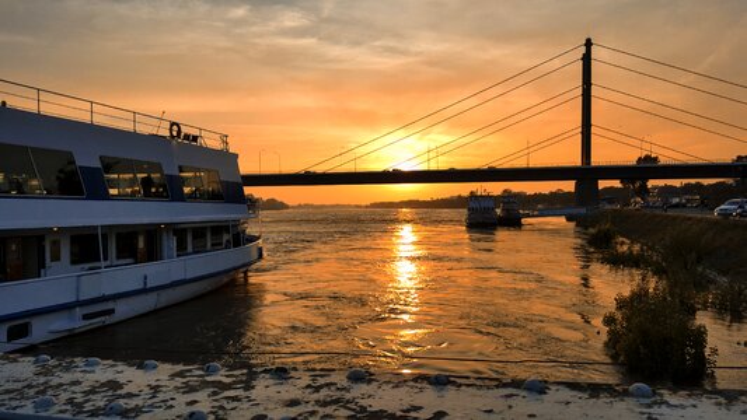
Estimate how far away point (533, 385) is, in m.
5.434
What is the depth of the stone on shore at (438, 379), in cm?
571.3
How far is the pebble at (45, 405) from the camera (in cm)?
508.2
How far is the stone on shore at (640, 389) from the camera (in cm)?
521.7
